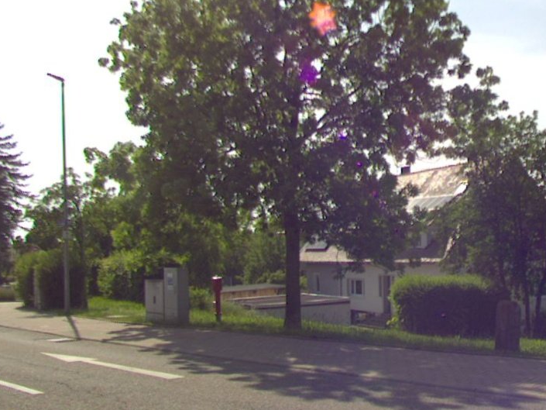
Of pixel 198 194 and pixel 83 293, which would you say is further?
pixel 83 293

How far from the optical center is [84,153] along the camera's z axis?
22.4m

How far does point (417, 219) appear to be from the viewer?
1745 cm

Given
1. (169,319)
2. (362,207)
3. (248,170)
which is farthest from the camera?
(169,319)

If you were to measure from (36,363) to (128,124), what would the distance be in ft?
33.9

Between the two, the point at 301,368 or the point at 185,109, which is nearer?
the point at 301,368

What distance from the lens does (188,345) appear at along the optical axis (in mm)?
15238

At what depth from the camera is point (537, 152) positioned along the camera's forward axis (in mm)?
26136

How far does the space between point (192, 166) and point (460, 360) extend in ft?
34.2

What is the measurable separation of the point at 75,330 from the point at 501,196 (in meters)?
15.1

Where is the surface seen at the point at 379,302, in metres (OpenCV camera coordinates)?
(7.13, 6.37, 51.39)

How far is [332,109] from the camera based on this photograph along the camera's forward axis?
2015cm

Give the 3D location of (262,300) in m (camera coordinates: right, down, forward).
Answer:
(-0.53, 5.23, 44.12)

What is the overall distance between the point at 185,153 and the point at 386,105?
488cm

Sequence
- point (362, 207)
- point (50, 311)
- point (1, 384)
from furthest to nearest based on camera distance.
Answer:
point (50, 311) > point (362, 207) > point (1, 384)

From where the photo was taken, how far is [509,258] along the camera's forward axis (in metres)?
26.2

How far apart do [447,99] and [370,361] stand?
33.6 ft

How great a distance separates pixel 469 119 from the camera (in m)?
20.8

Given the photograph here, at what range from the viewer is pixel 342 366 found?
11.2 metres

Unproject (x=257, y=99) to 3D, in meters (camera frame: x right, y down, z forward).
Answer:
(-0.30, -2.33, 18.17)

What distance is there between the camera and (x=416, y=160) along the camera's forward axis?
20357 mm

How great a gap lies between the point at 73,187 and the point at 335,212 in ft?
57.4

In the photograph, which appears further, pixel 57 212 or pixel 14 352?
pixel 57 212
